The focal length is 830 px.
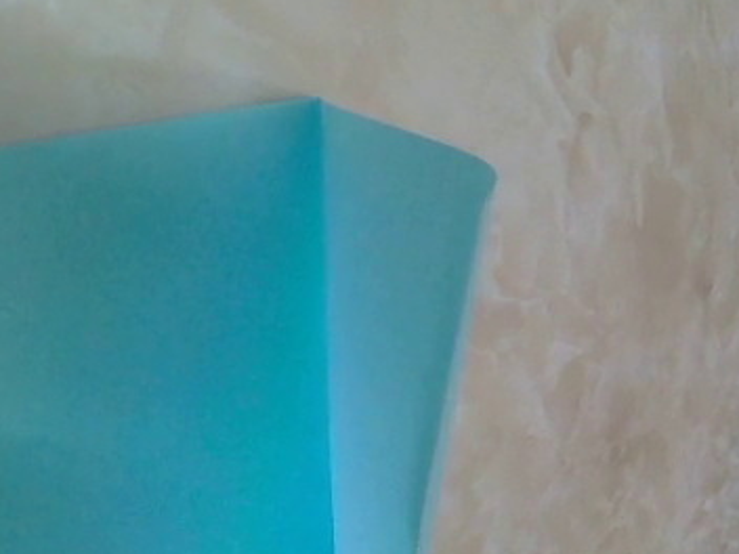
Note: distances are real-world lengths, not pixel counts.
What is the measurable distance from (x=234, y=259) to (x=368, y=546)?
0.247ft

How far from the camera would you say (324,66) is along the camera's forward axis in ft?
0.50

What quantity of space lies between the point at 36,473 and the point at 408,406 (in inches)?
3.39

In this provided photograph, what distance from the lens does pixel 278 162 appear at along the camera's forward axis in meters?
0.14

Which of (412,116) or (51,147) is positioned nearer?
(51,147)

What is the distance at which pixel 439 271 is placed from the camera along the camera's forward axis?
0.19 m

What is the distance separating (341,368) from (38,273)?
2.57 inches

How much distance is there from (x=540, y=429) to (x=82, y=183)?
15.7 cm

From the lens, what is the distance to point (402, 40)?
0.549 feet

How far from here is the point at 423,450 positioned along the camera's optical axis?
18.9 cm

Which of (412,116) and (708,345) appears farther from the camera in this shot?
(708,345)

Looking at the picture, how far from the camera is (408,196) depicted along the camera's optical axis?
0.570 feet

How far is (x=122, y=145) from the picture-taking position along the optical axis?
0.12 m

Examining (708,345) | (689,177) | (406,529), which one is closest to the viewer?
(406,529)

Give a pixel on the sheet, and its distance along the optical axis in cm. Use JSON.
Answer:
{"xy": [61, 448], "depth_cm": 11.8}

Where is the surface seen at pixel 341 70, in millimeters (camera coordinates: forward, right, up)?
(155, -5, 37)

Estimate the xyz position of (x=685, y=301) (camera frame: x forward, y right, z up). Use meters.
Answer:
(0.313, 0.121, -0.009)

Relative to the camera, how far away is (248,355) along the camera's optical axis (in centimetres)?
14.4
